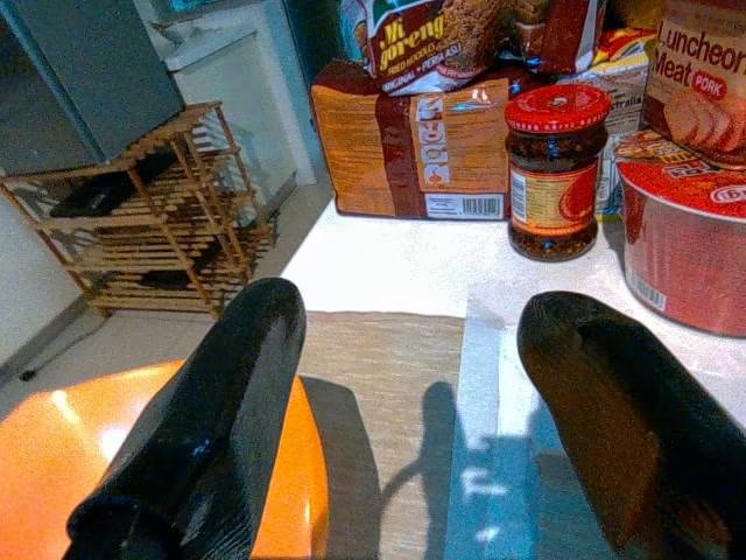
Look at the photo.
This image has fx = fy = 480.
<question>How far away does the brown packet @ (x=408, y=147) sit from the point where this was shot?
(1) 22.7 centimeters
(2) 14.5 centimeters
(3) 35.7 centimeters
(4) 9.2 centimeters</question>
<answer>3</answer>
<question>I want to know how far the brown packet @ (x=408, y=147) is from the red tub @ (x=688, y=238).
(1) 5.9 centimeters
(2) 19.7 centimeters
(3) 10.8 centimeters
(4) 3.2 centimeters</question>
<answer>2</answer>
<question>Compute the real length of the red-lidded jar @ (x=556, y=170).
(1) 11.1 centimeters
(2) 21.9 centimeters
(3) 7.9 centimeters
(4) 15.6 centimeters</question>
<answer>1</answer>
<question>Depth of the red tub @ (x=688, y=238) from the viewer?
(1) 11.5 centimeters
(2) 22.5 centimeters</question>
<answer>2</answer>
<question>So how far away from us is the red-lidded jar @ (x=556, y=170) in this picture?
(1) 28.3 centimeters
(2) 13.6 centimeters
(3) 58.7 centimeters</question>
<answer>1</answer>
